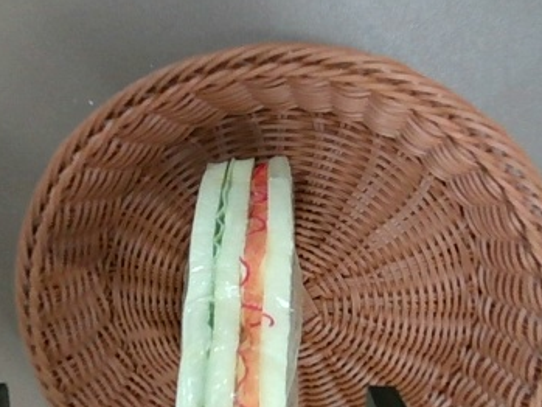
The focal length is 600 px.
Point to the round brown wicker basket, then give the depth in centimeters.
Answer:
[435,194], 32.9 centimeters

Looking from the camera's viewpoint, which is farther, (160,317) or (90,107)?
(160,317)

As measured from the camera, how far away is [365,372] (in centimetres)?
36.1

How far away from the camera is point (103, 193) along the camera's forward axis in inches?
13.01

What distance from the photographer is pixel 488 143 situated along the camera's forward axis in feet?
0.90

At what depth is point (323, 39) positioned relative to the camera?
0.32 m

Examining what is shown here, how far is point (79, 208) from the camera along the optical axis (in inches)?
12.77

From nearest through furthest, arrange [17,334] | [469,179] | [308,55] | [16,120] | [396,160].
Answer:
1. [308,55]
2. [469,179]
3. [396,160]
4. [16,120]
5. [17,334]

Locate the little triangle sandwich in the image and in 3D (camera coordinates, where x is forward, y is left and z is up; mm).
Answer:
(236, 323), at (274, 16, -55)

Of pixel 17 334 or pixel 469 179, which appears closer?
pixel 469 179

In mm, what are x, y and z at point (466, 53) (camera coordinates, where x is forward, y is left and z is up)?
(318, -101, 78)

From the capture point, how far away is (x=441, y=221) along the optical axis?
1.091 feet

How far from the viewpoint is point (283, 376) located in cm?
26.7

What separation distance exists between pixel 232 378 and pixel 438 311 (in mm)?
140

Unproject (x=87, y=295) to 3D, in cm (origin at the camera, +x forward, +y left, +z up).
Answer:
(35.7, 11.1, -5.6)

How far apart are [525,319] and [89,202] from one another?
23.9 cm

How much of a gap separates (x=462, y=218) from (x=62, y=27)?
0.24 m

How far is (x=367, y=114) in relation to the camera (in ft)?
1.01

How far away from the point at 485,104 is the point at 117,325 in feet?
0.82
